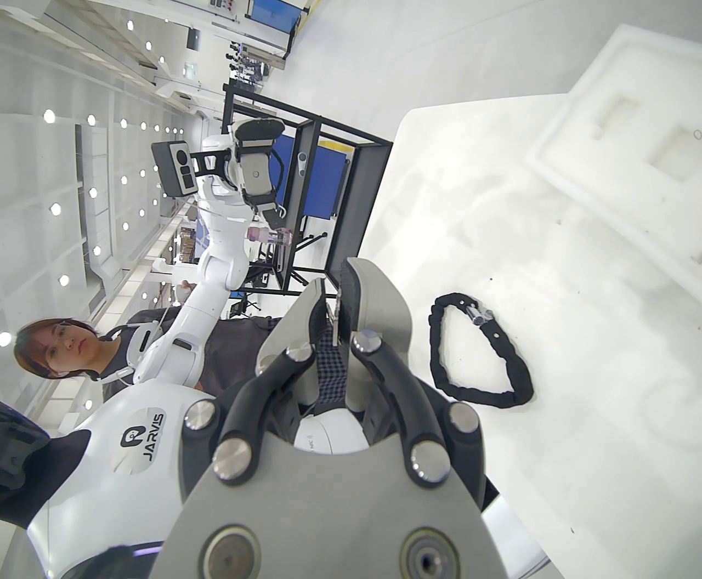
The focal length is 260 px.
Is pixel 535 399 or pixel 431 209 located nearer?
pixel 535 399

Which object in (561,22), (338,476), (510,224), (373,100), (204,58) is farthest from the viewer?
(204,58)

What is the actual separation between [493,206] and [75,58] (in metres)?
6.00

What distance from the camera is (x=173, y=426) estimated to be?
373mm

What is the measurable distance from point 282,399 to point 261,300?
437.6 centimetres

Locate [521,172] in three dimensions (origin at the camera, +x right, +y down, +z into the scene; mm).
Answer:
(313, -183, 429)

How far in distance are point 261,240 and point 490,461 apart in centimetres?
113.9

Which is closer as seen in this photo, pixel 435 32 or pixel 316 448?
pixel 316 448

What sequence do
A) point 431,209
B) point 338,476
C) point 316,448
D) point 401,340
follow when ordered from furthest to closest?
point 431,209
point 316,448
point 401,340
point 338,476

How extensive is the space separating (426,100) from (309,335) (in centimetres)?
191.4

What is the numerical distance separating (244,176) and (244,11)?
6.38 m

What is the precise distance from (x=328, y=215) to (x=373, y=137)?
126.2 cm

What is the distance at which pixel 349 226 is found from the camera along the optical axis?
1407 mm

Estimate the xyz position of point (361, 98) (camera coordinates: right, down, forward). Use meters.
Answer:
(0.191, -1.640, 2.317)

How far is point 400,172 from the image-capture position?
74.3cm

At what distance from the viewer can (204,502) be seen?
0.170ft

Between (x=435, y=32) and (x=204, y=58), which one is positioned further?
(x=204, y=58)

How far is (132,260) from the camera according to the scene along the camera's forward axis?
5749mm

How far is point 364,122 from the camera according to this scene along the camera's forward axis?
2.21m

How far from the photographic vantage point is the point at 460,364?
507mm

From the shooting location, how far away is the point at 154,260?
578.3 centimetres

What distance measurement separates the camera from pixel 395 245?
74.1 centimetres

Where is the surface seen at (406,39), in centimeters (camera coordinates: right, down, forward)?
(48.1, -172.4, 176.5)
